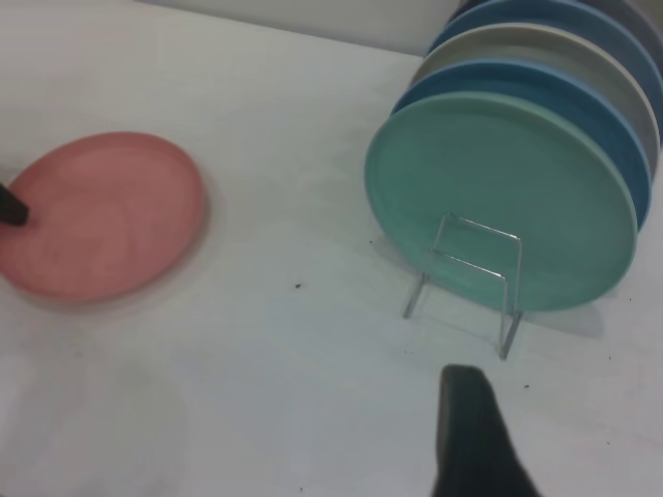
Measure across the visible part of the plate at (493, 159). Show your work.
True size ≈ 19.4 cm
Edge pixels: (373, 140), (630, 262)
Size in pixels = sqrt((630 - 373)^2 + (262 - 140)^2) = 284 px
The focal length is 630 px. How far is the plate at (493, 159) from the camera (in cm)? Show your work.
Depth = focal length * true size / size in pixels = 630 * 19.4 / 284 = 43.0 cm
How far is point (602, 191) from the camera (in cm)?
39.6
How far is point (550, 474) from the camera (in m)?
0.446
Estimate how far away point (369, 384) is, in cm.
49.6
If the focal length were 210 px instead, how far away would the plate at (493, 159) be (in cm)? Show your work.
Depth = focal length * true size / size in pixels = 210 * 19.4 / 284 = 14.3 cm
